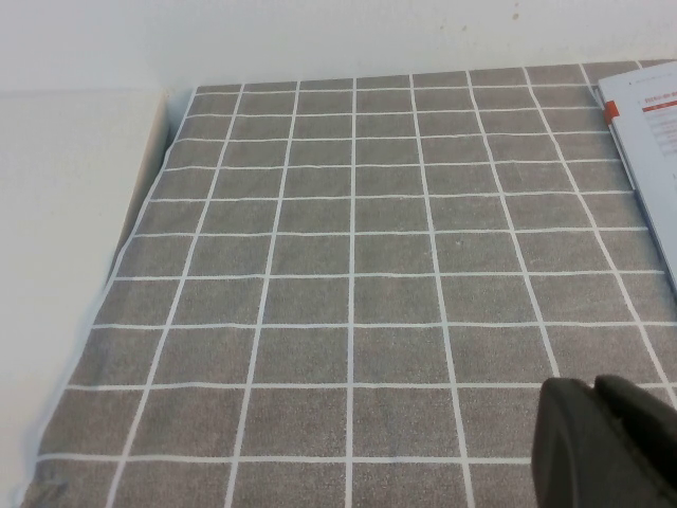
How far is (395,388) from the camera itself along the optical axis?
0.310 metres

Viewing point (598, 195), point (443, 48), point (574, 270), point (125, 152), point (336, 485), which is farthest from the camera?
point (443, 48)

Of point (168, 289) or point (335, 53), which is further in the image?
point (335, 53)

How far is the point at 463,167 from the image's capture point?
0.462 m

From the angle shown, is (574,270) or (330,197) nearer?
(574,270)

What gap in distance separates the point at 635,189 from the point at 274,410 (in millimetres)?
288

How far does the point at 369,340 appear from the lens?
0.335 meters

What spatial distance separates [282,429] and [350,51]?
386 millimetres

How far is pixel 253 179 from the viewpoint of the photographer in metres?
0.462

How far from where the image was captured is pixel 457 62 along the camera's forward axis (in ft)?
1.913

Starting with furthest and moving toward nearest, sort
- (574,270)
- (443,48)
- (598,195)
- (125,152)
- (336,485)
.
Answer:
(443,48), (125,152), (598,195), (574,270), (336,485)

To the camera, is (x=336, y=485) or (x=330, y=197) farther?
(x=330, y=197)

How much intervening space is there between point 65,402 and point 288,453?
0.115 metres

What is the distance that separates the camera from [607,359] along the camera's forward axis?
1.046 ft

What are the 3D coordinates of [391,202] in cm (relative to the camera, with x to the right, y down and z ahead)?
(3.8, -4.1, 43.1)

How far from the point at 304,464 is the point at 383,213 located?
0.631ft

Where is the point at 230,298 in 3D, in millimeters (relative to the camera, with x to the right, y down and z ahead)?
(-60, 21, 365)

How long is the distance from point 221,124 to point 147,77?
4.28 inches

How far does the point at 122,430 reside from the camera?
299 millimetres

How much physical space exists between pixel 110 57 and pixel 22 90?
0.093 metres

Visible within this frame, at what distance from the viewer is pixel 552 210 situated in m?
0.417

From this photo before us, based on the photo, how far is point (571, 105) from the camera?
0.527 meters

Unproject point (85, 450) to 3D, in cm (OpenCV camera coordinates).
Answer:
(-11.3, 8.5, 29.2)
